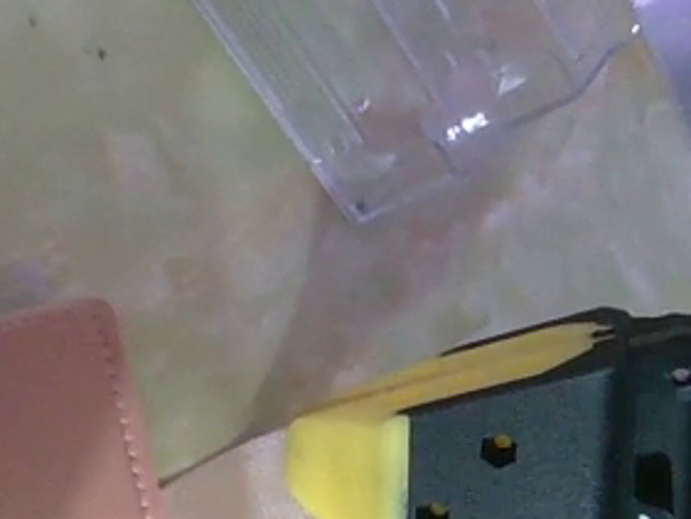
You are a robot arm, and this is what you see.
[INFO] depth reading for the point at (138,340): 19.4 cm
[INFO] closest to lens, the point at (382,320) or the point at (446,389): The point at (446,389)
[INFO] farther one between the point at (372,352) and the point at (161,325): The point at (372,352)
